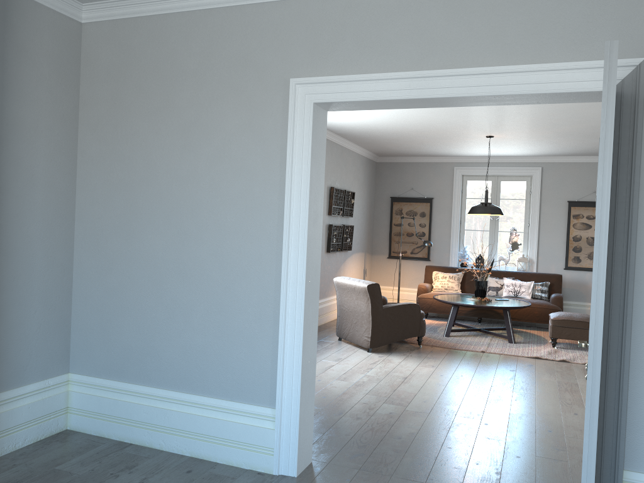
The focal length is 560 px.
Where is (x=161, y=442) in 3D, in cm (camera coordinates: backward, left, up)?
(-337, 97, -124)

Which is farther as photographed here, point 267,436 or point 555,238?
point 555,238

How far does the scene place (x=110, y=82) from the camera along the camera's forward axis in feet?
11.7

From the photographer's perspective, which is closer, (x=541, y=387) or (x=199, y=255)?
(x=199, y=255)

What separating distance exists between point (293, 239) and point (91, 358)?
1636mm

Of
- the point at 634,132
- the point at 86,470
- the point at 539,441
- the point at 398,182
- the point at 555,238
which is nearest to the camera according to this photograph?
the point at 634,132

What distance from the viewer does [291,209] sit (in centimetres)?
308

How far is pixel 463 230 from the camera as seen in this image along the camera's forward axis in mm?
9857

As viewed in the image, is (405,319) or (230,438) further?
(405,319)

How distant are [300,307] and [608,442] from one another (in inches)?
63.5

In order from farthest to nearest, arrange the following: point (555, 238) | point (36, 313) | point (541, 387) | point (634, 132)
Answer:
point (555, 238) → point (541, 387) → point (36, 313) → point (634, 132)

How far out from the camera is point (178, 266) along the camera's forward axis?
3378 mm

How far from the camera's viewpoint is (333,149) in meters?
8.19

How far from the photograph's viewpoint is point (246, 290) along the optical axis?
321 centimetres

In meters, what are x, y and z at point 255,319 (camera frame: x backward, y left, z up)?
(-3.19, 0.38, -0.47)

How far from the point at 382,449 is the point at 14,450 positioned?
220cm

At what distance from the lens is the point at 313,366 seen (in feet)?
10.7

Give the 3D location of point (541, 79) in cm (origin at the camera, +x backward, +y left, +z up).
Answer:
(-263, -104, 75)

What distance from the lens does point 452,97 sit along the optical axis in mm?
2783

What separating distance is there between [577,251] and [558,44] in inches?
287

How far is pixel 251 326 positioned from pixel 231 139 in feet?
3.57

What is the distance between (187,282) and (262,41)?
147cm

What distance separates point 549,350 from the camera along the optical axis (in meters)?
6.68
